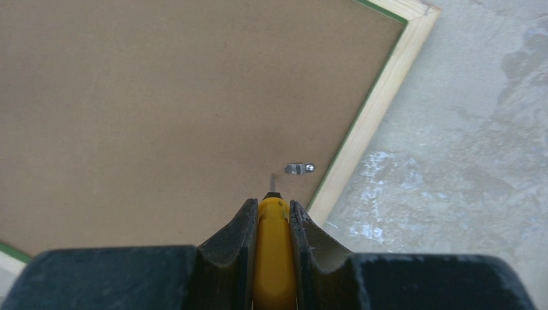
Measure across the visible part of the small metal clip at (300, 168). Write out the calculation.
Real size ≈ 2.3 cm
Opposite edges: (284, 168), (315, 168)
Size in pixels = 315 - 284 = 31 px
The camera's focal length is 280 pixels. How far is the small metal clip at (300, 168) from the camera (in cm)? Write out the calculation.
Distance from the camera = focal length · real size / size in pixels = 280 · 2.3 / 31 = 20.8 cm
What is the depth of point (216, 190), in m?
0.223
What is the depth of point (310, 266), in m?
0.065
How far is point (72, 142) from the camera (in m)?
0.228
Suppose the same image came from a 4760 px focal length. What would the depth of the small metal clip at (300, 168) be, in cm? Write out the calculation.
Distance from the camera = focal length · real size / size in pixels = 4760 · 2.3 / 31 = 353.2 cm
